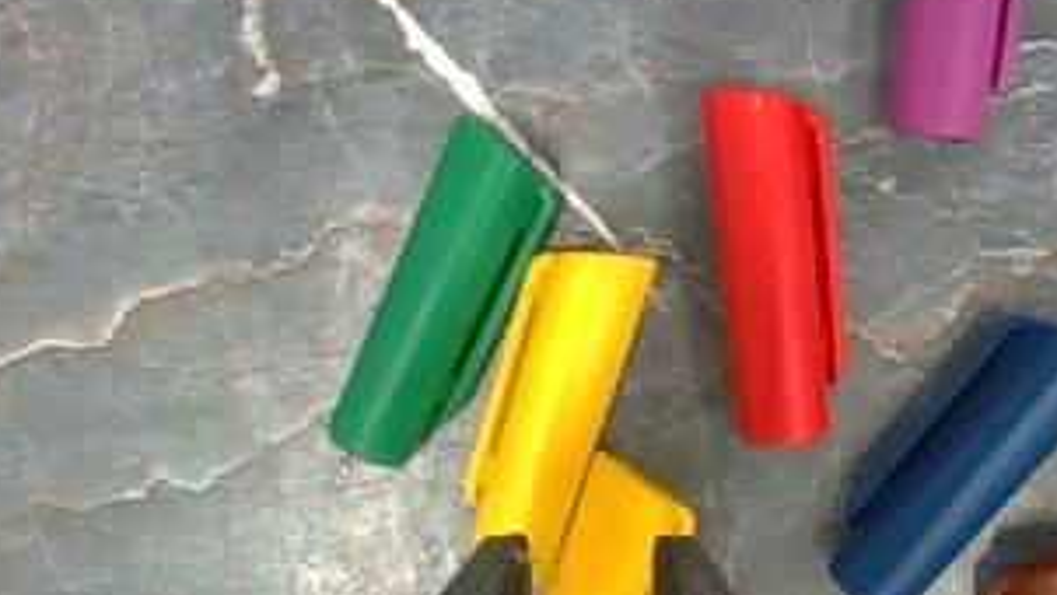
**Question:** what is distance between the blue cap at (995, 414) and the red cap at (771, 152)
(1) 79 mm
(2) 40 mm
(3) 156 mm
(4) 20 mm
**Answer:** 2

**Question:** Can you estimate how long the red cap at (771, 152) is?
(1) 23 mm
(2) 69 mm
(3) 40 mm
**Answer:** 3

**Question:** Tell me the distance between the camera and the blue cap at (995, 414).
(1) 157 mm
(2) 297 mm
**Answer:** 1

